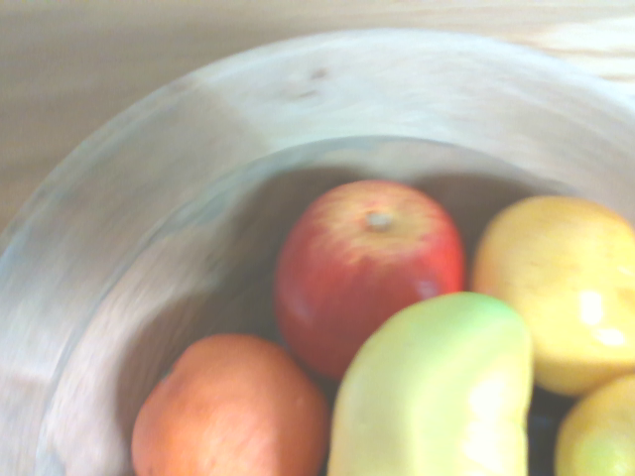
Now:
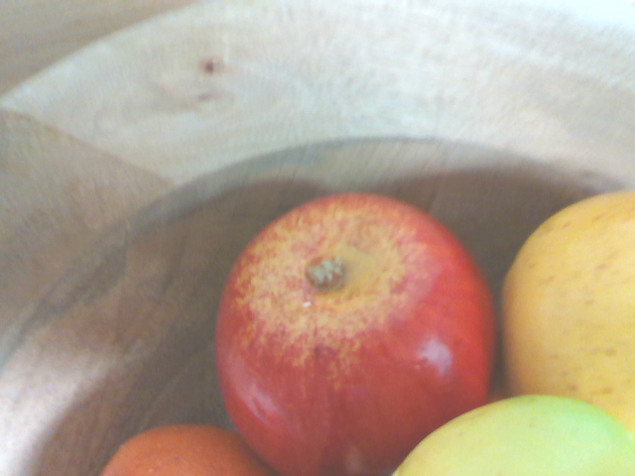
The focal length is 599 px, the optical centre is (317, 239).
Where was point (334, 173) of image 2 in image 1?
[381, 159]
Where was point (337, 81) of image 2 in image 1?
[399, 96]
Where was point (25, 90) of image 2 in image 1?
[205, 72]
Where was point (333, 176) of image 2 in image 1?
[380, 161]
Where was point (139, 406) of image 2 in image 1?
[211, 311]
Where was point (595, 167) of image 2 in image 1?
[558, 178]
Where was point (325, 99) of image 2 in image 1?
[388, 107]
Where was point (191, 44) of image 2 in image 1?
[313, 57]
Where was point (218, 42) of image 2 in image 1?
[330, 59]
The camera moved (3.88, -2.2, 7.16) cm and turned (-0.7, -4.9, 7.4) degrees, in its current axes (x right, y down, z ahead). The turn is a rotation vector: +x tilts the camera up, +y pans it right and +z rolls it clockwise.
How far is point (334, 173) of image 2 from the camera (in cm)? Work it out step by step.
Match in image 1: (381, 159)
Lens distortion: small
Corrected for the turn = (381, 159) rotated by (0.7, 4.9, -7.4) degrees = (422, 140)
Shift in x = 422 - 334 = 88 px
Pixels from centre = 422 - 317 = 105 px
Depth = (focal length * move right - pixels from centre * move ahead) / shift = (599 * 3.88 - 105 * 7.16) / 88 = (2324.12 - 751.8) / 88 = 1572.32 / 88 = 17.9 cm
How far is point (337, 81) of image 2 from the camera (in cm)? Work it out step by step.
Match in image 1: (399, 96)
Lens distortion: small
Corrected for the turn = (399, 96) rotated by (0.7, 4.9, -7.4) degrees = (432, 73)
Shift in x = 432 - 337 = 95 px
Pixels from centre = 432 - 317 = 115 px
Depth = (focal length * move right - pixels from centre * move ahead) / shift = (599 * 3.88 - 115 * 7.16) / 95 = (2324.12 - 823.4) / 95 = 1500.72 / 95 = 15.8 cm
